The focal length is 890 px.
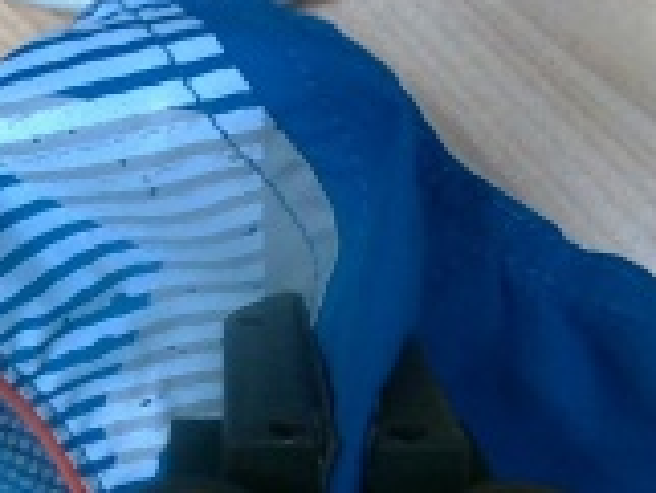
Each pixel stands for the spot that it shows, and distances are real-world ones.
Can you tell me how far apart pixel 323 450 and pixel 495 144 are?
0.07 meters

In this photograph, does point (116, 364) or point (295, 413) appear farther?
point (116, 364)

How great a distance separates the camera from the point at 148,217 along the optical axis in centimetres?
11.0

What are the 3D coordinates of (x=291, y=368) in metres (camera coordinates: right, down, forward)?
(-0.004, 0.013, 0.091)

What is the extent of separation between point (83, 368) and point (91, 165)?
2.4cm

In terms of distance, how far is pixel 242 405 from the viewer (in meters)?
0.08

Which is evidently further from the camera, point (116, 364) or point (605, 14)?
point (605, 14)

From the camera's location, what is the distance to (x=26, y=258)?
0.332 ft

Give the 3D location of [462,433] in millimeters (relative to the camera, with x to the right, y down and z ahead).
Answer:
(12, 17, 81)

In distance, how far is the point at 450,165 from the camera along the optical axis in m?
0.13

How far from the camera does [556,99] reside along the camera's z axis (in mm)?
143

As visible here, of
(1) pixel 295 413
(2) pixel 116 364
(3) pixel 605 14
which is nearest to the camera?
(1) pixel 295 413

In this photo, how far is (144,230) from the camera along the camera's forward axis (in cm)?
10.9

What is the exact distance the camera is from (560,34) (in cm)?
14.4

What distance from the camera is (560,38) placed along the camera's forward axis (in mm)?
144

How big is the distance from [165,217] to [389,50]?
2.01 inches

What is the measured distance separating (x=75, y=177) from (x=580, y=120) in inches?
3.16

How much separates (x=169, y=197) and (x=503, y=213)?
45mm

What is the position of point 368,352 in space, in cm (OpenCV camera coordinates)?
(0.4, 1.1, 9.2)

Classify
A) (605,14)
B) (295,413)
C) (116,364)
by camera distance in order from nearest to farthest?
(295,413) < (116,364) < (605,14)

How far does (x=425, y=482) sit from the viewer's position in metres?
0.08
